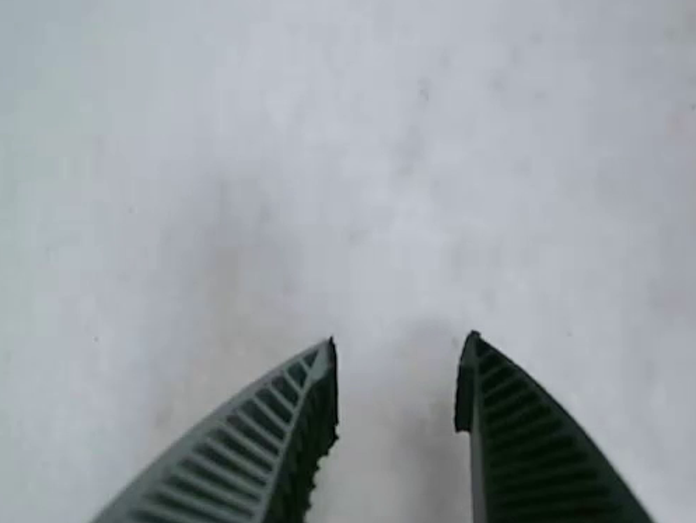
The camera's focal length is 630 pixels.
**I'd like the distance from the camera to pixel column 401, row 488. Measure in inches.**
5.4 in

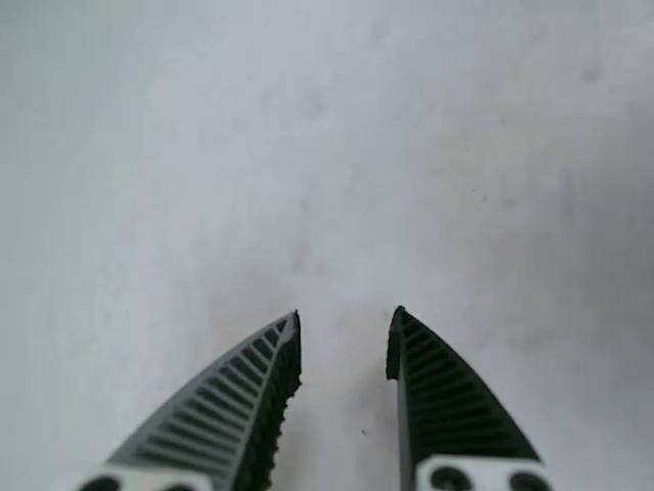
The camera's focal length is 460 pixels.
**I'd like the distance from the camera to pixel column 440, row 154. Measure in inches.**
5.9 in

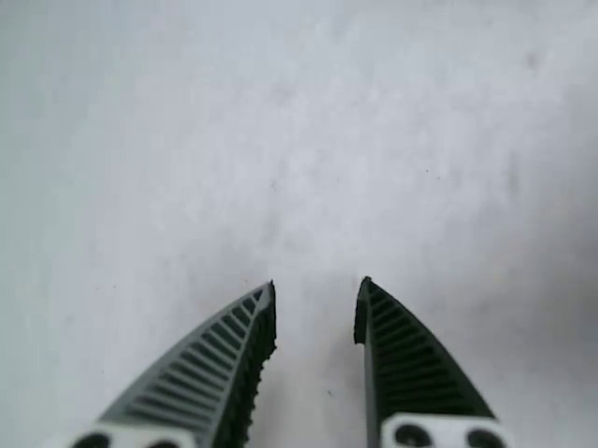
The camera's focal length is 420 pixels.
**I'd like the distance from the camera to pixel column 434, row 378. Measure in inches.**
3.5 in

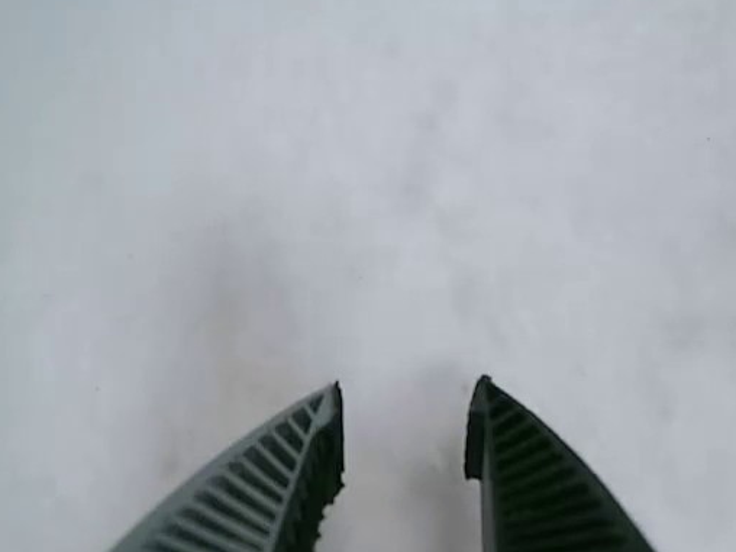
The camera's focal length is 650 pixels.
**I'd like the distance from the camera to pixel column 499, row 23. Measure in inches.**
6.1 in

